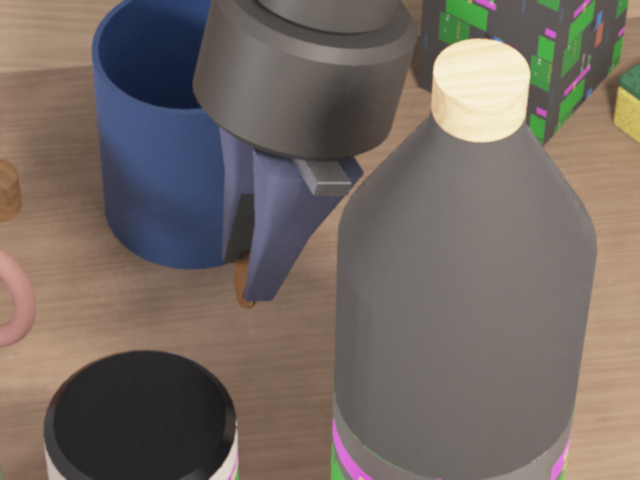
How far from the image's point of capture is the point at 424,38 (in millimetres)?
1146

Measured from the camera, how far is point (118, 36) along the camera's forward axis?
3.505 ft

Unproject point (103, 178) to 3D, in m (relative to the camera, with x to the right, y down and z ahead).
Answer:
(-0.101, -0.029, 1.088)

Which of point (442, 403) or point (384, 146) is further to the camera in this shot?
point (384, 146)

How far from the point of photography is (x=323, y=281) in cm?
108.6

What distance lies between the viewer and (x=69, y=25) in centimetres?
120.1

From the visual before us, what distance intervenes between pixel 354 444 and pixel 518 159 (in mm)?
143

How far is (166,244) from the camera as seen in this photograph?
1079 millimetres

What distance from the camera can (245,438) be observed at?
1025 mm

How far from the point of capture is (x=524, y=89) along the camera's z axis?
2.390ft

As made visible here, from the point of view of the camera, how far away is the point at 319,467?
1.015 meters

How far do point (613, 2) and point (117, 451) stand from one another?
38.8 centimetres

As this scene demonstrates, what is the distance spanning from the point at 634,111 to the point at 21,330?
1.062 ft

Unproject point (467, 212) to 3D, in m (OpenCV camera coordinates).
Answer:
(0.047, -0.009, 0.747)

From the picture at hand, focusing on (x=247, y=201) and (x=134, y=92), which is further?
(x=134, y=92)

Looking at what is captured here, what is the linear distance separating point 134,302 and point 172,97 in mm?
107

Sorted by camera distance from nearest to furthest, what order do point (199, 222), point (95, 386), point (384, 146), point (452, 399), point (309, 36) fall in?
point (452, 399) < point (309, 36) < point (95, 386) < point (199, 222) < point (384, 146)
